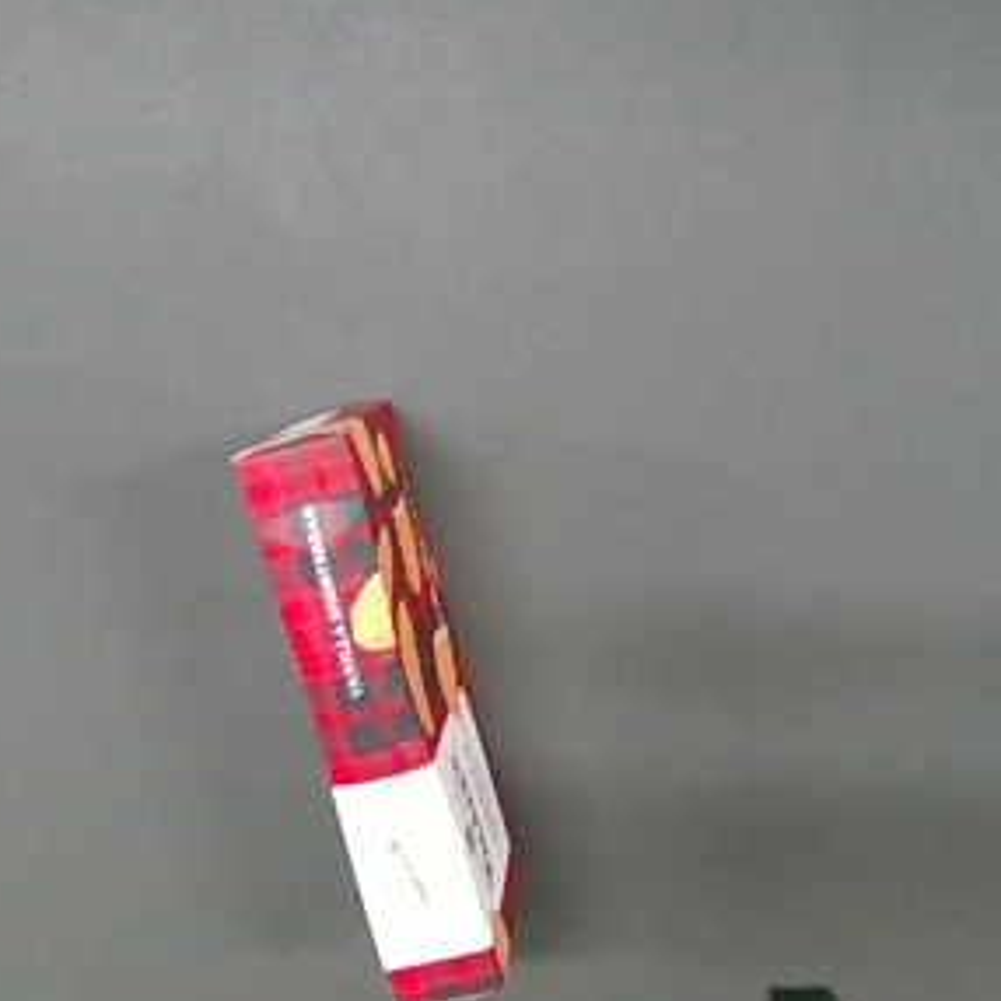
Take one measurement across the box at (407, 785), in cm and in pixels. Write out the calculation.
Physical size ≈ 21.5 cm
Edges: (308, 421), (465, 995)
Size in pixels = sqrt((465 - 308)^2 + (995 - 421)^2) = 595 px
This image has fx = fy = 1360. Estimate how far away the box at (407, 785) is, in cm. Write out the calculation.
Distance = focal length * physical size / size in pixels = 1360 * 21.5 / 595 = 49.1 cm
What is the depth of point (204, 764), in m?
0.594
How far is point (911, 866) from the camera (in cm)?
57.6
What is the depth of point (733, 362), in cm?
54.0
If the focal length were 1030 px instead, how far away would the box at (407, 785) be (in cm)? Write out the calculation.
Distance = focal length * physical size / size in pixels = 1030 * 21.5 / 595 = 37.2 cm
